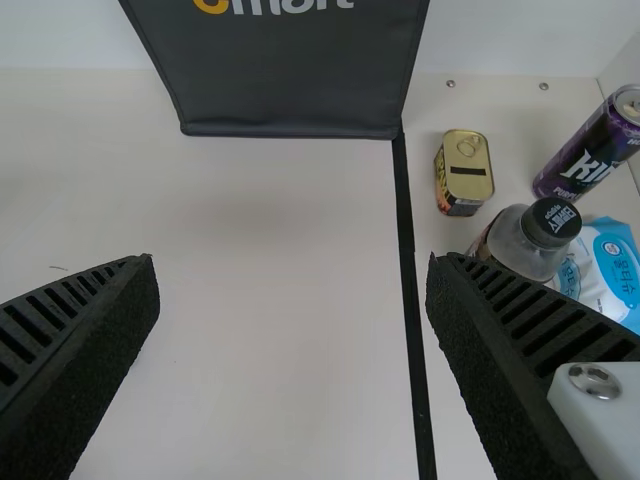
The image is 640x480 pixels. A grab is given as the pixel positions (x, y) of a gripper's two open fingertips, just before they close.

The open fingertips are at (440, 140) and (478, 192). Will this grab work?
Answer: No

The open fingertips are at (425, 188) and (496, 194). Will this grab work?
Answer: Yes

